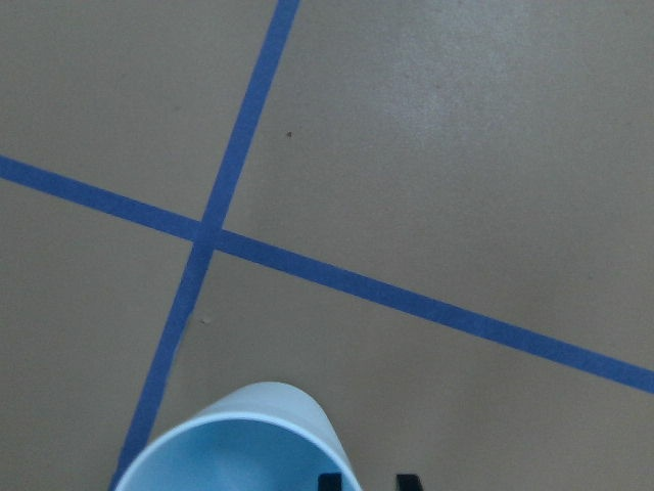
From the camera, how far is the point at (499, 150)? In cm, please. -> 22.1 centimeters.
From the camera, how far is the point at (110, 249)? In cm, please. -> 21.8 centimeters.
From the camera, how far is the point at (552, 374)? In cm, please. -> 21.7 centimeters.
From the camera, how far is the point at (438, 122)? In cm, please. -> 22.2 centimeters.
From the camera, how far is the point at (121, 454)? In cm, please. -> 21.5 centimeters.
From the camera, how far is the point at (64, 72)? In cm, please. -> 22.1 centimeters.
